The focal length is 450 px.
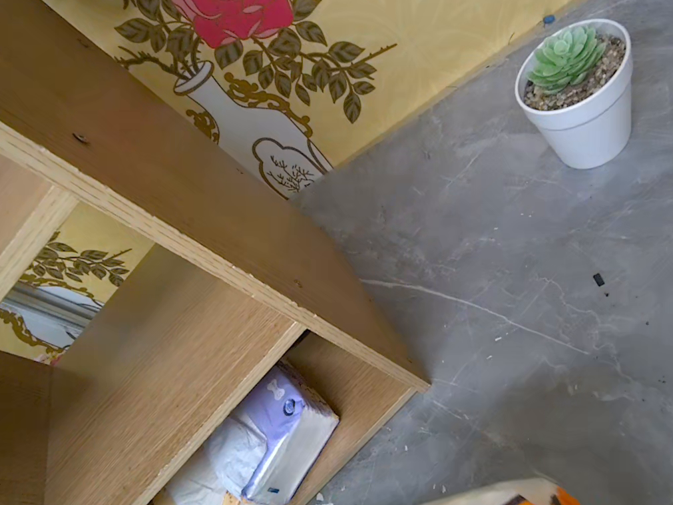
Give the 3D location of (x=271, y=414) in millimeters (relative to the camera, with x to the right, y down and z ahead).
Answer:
(-57, 141, 414)

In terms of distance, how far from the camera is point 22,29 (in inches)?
11.73

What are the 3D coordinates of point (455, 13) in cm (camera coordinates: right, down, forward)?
(14.6, -26.2, 54.8)

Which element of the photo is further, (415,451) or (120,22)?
(120,22)

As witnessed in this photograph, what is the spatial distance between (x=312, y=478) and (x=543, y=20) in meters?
0.562

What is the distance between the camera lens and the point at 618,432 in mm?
296

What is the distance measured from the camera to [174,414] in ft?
1.138

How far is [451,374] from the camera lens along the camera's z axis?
40.2cm

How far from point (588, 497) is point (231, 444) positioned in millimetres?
298

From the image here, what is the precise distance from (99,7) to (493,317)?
1.668 feet

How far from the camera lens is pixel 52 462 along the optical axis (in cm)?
43.9

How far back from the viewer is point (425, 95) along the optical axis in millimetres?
613

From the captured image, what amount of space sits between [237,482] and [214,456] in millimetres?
37

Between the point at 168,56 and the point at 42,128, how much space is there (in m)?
0.389

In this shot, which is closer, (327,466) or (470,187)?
(327,466)

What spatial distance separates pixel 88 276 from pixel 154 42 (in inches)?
18.39

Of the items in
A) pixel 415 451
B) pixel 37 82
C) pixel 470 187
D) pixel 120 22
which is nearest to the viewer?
pixel 37 82

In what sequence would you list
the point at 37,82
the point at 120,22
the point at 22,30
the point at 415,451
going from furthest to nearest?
the point at 120,22
the point at 415,451
the point at 22,30
the point at 37,82

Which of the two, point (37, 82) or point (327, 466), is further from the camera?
point (327, 466)

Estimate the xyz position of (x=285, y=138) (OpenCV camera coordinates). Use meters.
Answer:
(-0.064, -0.143, 0.646)

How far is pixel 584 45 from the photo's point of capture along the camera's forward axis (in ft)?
1.176

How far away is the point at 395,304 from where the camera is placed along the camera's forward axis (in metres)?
0.485

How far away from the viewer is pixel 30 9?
0.341 metres
